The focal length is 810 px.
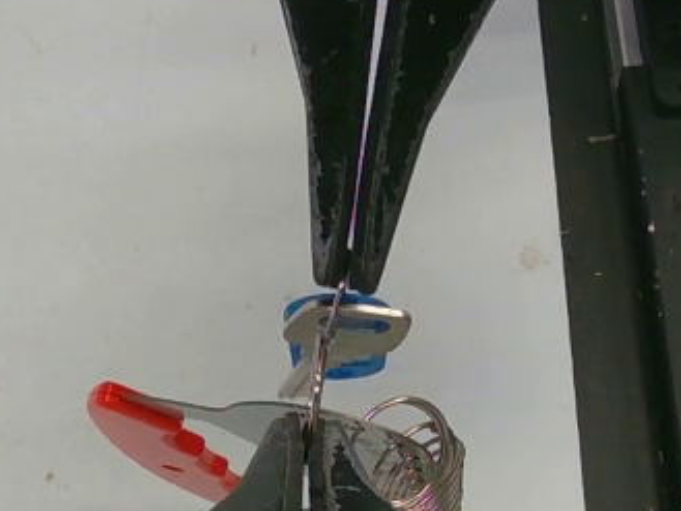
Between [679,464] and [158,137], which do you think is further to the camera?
[158,137]

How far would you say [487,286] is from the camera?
40.1cm

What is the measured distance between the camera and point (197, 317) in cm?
40.9

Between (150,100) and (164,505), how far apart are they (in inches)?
9.37

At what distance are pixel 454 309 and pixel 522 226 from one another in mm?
57

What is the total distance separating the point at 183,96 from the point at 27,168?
0.099 metres

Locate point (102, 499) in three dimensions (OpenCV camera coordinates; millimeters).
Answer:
(-113, 115, 369)

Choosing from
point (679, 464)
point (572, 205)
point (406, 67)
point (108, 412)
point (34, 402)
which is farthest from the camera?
point (572, 205)

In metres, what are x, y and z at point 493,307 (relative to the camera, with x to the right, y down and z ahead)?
(0.074, 0.026, 0.396)

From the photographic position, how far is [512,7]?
0.483m

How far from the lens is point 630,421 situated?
14.43 inches

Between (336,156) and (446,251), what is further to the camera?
(446,251)

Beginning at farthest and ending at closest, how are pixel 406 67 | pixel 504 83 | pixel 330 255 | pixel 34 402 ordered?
pixel 504 83
pixel 34 402
pixel 330 255
pixel 406 67

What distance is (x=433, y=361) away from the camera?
0.385 metres

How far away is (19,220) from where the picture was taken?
450 mm

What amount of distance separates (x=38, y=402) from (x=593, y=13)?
0.376m

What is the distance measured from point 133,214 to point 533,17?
0.825ft

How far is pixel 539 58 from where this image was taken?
46.3 cm

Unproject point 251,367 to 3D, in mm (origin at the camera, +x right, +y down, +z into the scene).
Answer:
(-44, 55, 393)

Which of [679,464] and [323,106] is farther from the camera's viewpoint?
[679,464]

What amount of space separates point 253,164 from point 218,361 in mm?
116

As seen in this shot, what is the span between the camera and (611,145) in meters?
0.442

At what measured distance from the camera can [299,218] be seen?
1.416 ft
